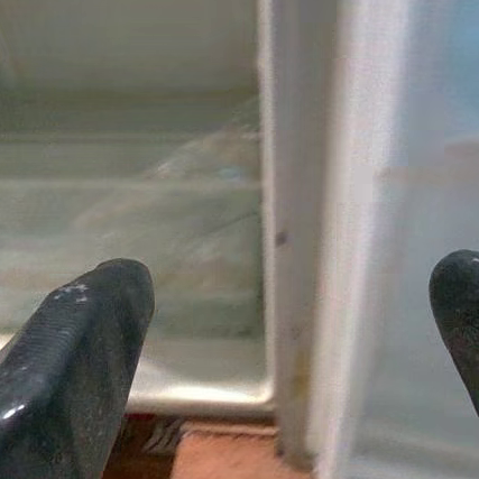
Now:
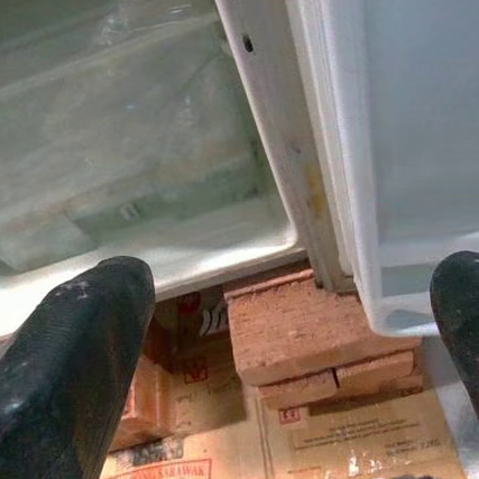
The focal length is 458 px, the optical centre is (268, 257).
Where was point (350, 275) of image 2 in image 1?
[313, 455]
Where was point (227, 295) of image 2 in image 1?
[186, 426]
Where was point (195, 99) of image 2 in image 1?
[221, 241]
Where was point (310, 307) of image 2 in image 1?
[261, 472]
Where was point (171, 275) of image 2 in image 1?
[137, 389]
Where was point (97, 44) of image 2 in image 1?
[152, 172]
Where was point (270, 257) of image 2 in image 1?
[240, 406]
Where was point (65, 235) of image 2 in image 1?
hidden
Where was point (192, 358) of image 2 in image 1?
[126, 472]
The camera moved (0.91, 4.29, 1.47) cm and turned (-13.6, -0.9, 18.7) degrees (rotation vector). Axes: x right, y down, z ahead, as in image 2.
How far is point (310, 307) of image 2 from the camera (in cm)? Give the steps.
In image 1: (261, 472)
Lens distortion: small
Without the rotation = (261, 472) rotated by (13.6, 0.9, -18.7) degrees = (316, 343)
Shift in y = 343 - 307 = 36 px
Pixels from centre = 343 - 257 = 86 px
Depth = (focal length * move down - pixels from centre * move ahead) / shift = (458 * 4.29 - 86 * 1.47) / 36 = (1964.82 - 126.42) / 36 = 1838.4 / 36 = 51.1 cm
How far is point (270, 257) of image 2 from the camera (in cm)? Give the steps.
In image 1: (240, 406)
Lens distortion: small
Without the rotation = (240, 406) rotated by (13.6, 0.9, -18.7) degrees = (278, 294)
Shift in y = 294 - 257 = 37 px
Pixels from centre = 294 - 257 = 37 px
Depth = (focal length * move down - pixels from centre * move ahead) / shift = (458 * 4.29 - 37 * 1.47) / 37 = (1964.82 - 54.39) / 37 = 1910.43 / 37 = 51.6 cm
